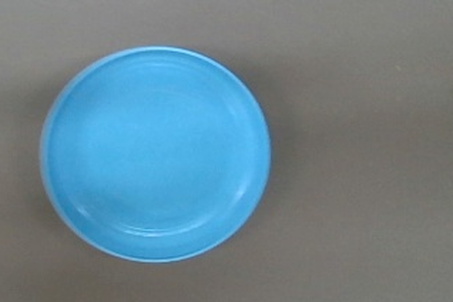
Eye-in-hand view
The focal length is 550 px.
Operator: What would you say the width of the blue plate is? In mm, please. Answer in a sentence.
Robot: The breadth of the blue plate is about 200 millimetres.
